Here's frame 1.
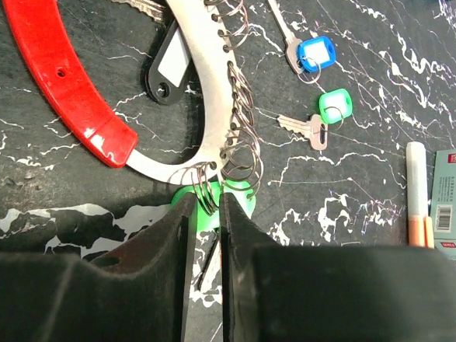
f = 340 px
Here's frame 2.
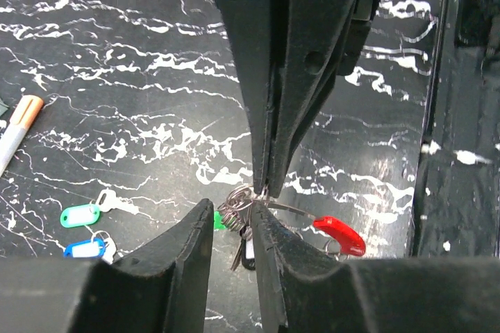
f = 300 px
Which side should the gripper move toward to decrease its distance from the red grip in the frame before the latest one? left
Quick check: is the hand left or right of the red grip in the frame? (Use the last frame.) left
